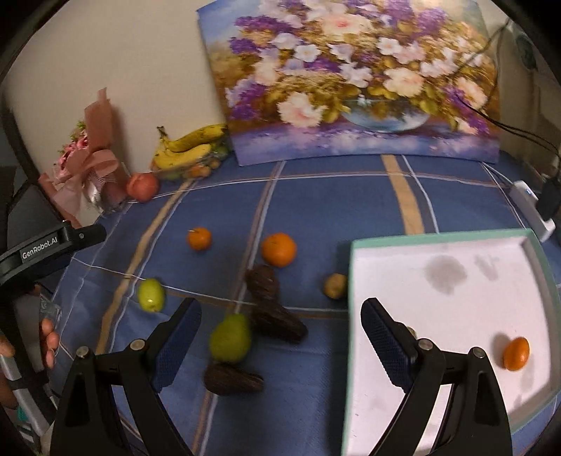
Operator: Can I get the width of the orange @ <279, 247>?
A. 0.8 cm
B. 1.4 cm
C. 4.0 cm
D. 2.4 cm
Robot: C.
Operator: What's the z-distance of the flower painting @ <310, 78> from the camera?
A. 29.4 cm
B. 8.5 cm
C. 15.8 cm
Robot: A.
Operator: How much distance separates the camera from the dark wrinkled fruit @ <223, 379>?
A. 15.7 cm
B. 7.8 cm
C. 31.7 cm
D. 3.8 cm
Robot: A.
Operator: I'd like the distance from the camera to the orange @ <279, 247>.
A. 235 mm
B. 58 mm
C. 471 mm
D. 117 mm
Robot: A.
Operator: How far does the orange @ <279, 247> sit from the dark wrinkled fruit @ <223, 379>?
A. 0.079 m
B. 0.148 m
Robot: B.
